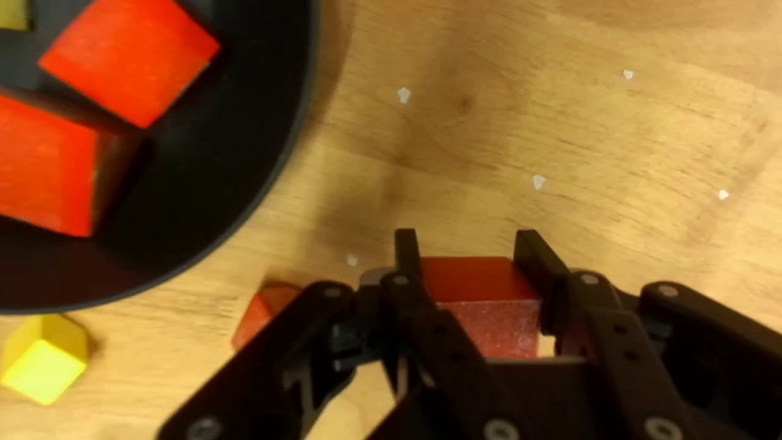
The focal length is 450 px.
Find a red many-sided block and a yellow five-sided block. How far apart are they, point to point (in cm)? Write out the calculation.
Red many-sided block: at (66, 148), depth ~ 13.6 cm
Yellow five-sided block: at (44, 353), depth ~ 18.4 cm
Difference across the image ~ 8.8 cm
Depth difference = 18.4 - 13.6 = 4.8 cm
Distance = sqrt(difference across the image**2 + depth difference**2) = sqrt(8.8**2 + 4.8**2) = 10.0 cm
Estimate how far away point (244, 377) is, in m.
0.09
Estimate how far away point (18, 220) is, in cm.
15.7
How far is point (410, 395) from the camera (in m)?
0.09
